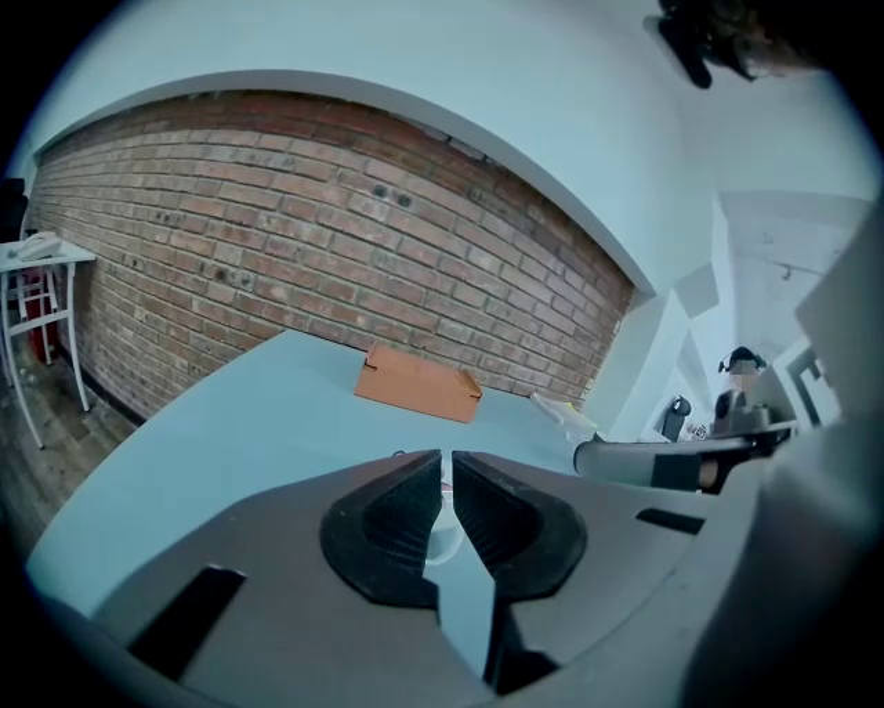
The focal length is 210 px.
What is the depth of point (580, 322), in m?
0.755
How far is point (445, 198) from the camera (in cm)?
50.7
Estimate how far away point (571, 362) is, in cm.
80.2
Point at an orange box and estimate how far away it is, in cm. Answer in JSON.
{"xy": [394, 376], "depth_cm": 36.3}
